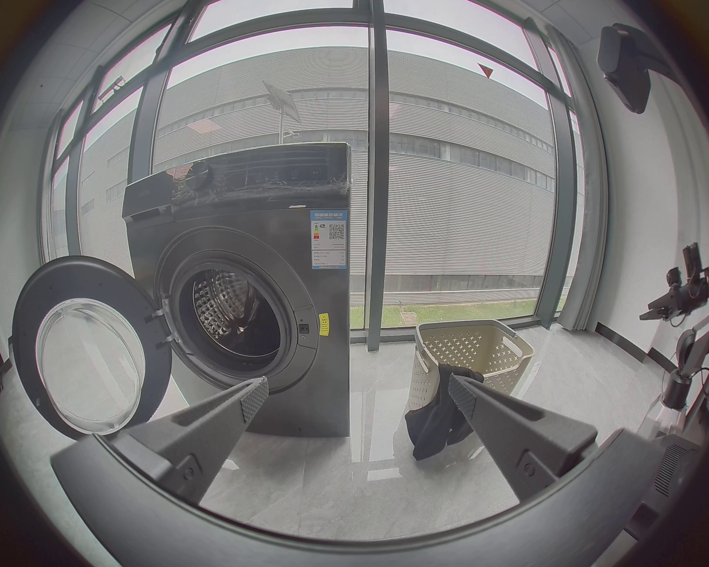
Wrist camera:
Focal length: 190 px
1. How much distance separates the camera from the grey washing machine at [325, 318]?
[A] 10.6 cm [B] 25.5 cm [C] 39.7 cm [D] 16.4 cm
[C]
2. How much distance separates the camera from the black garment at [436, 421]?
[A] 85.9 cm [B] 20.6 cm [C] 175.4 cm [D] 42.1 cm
[D]
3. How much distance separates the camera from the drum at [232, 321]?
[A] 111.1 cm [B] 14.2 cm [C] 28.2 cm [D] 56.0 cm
[D]
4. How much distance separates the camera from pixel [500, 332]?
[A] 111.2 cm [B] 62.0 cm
[B]
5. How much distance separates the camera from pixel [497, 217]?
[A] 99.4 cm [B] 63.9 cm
[A]
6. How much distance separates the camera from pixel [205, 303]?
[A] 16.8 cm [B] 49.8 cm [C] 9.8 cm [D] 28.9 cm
[B]
